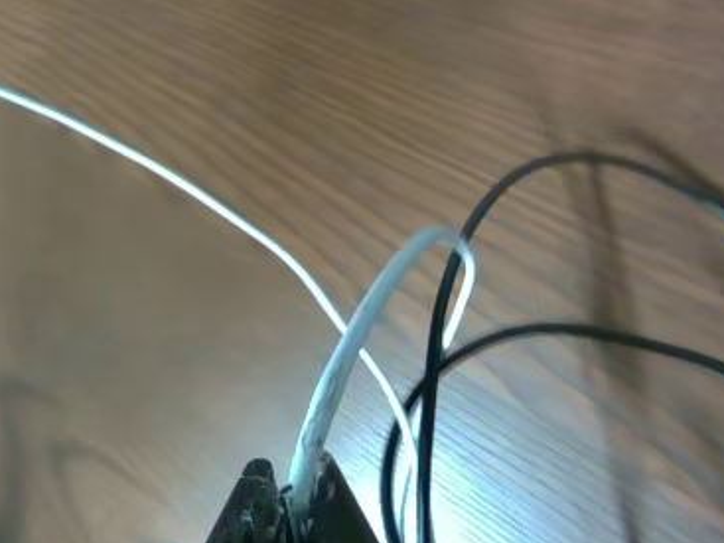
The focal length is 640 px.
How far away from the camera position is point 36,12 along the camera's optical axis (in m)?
0.508

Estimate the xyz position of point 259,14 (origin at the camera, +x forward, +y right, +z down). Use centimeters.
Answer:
(40.0, -6.5, -16.1)

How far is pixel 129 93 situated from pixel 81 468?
278 millimetres

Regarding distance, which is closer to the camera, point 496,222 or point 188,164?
point 496,222

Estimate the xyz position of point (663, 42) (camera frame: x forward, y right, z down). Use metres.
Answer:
(0.299, 0.129, -0.099)

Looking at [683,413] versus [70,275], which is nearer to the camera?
[683,413]

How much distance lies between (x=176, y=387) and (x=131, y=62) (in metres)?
0.238

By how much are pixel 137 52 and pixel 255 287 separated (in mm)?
205

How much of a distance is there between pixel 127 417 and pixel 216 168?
183mm

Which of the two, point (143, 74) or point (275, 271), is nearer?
point (275, 271)

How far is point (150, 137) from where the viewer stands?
435 millimetres

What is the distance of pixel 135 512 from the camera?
417 mm

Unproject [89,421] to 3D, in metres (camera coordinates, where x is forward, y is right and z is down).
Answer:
(0.444, -0.199, 0.110)

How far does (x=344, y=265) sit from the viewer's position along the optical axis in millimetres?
360

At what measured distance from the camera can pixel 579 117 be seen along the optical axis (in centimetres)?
31.2

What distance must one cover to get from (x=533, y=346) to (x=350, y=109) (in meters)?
0.162

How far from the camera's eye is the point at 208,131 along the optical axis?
1.351 feet

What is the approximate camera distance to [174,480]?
0.404 metres

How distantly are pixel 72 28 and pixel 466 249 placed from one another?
0.370m

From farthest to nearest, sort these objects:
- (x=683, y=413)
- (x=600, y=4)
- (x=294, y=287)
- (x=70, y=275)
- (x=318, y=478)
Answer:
(x=70, y=275), (x=294, y=287), (x=600, y=4), (x=683, y=413), (x=318, y=478)

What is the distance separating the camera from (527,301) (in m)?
0.315

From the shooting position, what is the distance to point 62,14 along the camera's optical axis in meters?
0.493

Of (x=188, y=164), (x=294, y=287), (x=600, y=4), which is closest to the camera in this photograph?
(x=600, y=4)
